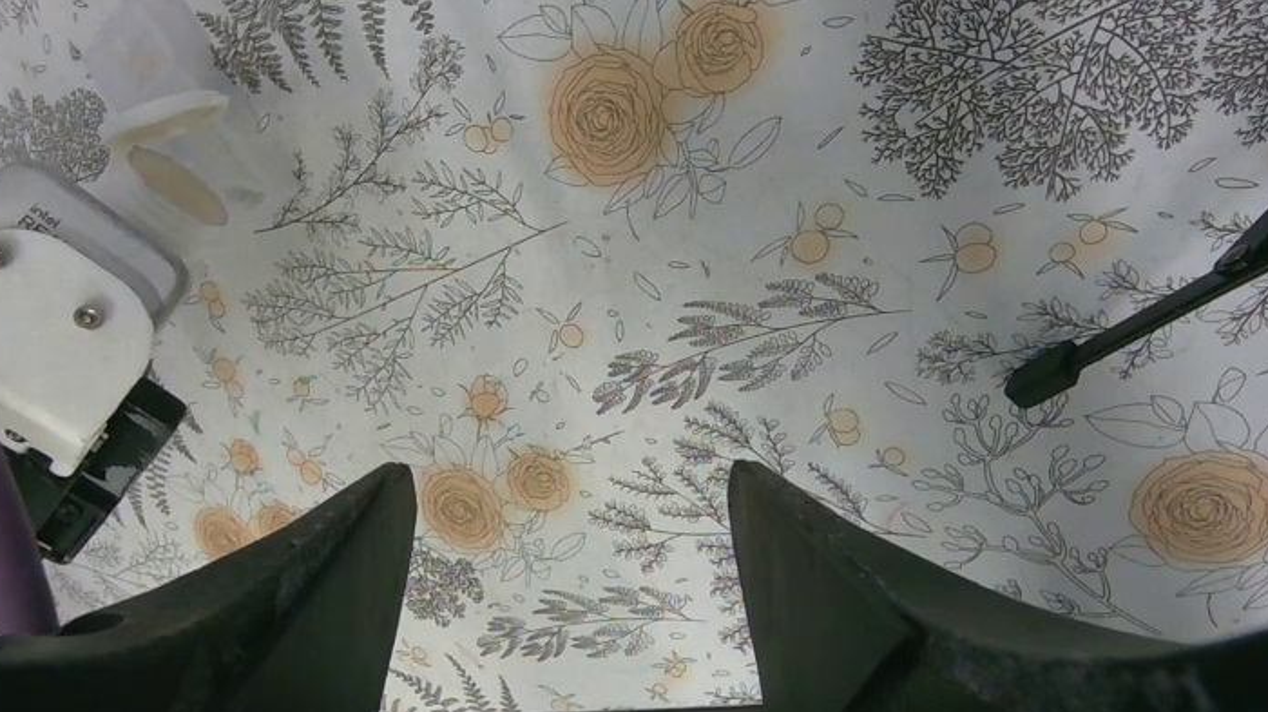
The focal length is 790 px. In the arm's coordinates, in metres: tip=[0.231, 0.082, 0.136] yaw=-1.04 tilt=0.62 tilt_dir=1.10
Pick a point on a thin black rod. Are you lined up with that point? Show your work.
Thin black rod: pixel (1176, 303)
Where the gripper would land if lowered straight down: (715, 305)
Error right in the picture ≈ 0.120 m
Error up in the picture ≈ 0.019 m
Picture right, in the arm's axes = (cos(yaw), sin(yaw)) = (cos(-1.04), sin(-1.04)) = (0.506, -0.862)
Picture up, in the arm's axes = (-sin(yaw), cos(yaw)) = (0.862, 0.506)
Move = error right × picture right + error up × picture up = 0.120 × (0.506, -0.862) + 0.019 × (0.862, 0.506) = (0.077, -0.094) m
Target = tip + move = (0.231, 0.082) + (0.077, -0.094) = (0.308, -0.012) m
Length of the move = √(0.077² + (-0.094)²) = 0.122 m
Lined up (within 0.02 m)? 0.122 ≥ 0.02, so no
